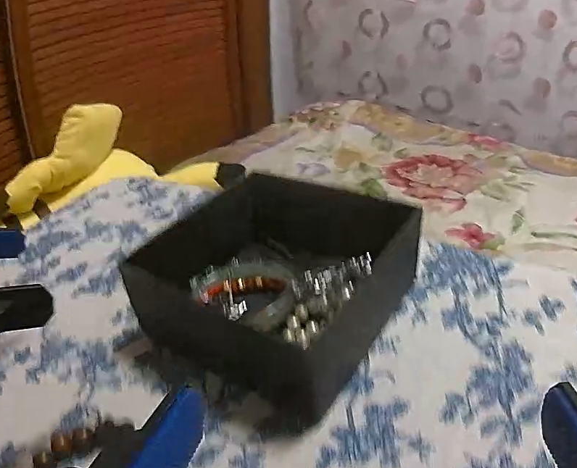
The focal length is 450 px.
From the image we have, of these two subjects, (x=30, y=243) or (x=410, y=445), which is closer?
(x=410, y=445)

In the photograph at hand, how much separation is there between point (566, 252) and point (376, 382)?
73.7 cm

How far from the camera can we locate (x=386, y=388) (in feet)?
0.702

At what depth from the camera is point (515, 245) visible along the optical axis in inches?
31.46

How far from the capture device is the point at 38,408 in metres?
0.223

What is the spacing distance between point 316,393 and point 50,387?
6.72 inches

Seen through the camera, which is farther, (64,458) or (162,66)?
(162,66)

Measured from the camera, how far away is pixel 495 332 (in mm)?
235

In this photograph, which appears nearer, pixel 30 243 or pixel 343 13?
pixel 30 243

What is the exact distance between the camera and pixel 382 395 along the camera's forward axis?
0.211 meters

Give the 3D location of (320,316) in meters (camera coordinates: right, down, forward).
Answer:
(0.018, 0.047, 0.250)

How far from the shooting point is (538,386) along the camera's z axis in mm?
197

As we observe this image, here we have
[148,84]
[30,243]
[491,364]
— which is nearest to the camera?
[491,364]

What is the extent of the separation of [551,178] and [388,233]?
3.361 ft

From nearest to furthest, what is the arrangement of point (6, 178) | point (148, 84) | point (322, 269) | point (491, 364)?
point (491, 364), point (322, 269), point (6, 178), point (148, 84)

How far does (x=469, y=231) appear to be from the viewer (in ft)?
2.788

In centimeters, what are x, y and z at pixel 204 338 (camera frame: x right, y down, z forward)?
(-4.3, 5.1, 21.5)

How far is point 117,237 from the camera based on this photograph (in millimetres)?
382

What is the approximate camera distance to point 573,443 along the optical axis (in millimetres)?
74

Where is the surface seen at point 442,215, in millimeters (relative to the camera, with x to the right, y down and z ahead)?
(324, -42, 909)

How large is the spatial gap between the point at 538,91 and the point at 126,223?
6.230 feet

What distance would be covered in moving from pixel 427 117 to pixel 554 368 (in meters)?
2.028

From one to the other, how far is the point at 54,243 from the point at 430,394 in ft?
1.166
